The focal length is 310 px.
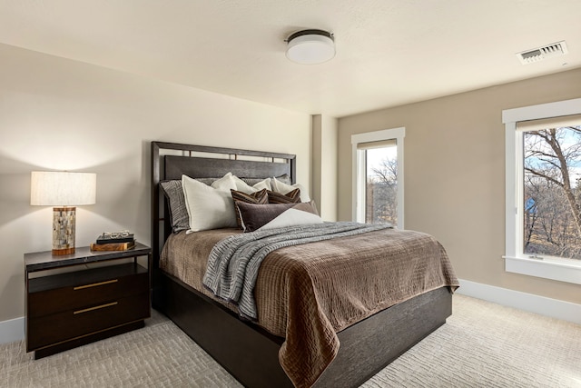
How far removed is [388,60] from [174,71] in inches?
79.0

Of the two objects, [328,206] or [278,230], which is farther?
[328,206]

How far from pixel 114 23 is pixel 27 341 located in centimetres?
224

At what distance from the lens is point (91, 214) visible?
2824mm

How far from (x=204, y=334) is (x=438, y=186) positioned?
3.12m

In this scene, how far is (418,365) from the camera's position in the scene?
2107mm

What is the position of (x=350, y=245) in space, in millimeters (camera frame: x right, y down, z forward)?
(412, 354, 2098)

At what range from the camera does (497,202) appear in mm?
3320

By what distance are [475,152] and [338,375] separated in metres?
2.95

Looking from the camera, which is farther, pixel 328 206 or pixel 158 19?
pixel 328 206

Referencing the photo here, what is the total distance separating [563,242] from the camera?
299 centimetres

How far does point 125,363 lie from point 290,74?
278 centimetres

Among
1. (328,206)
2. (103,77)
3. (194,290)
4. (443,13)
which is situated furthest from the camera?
(328,206)

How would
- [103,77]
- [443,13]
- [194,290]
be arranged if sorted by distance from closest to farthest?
[443,13]
[194,290]
[103,77]

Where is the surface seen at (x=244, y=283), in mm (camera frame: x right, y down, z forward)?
(-272, 533, 1819)

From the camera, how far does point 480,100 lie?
343cm

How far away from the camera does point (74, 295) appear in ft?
7.54

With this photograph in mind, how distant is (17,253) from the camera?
8.16 ft

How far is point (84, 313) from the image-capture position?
2.35 meters

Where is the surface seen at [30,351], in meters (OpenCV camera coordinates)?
(-1.79, 1.08, 2.11)

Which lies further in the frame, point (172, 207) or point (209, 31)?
point (172, 207)

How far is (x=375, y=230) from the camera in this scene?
2.73 metres

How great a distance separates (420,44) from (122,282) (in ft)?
10.0
